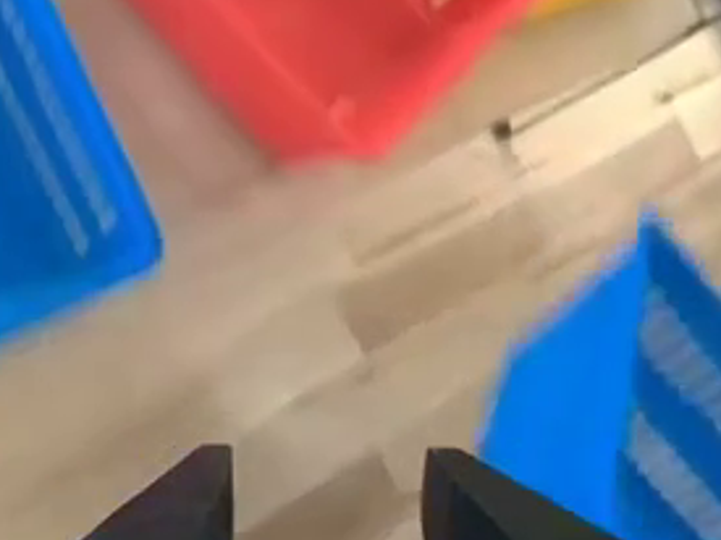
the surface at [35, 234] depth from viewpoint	24.2 cm
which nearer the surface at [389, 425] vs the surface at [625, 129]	the surface at [389, 425]
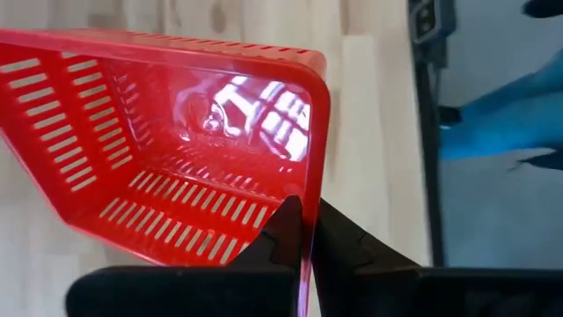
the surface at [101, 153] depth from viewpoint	16.9 cm
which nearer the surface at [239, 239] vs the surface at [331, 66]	the surface at [239, 239]
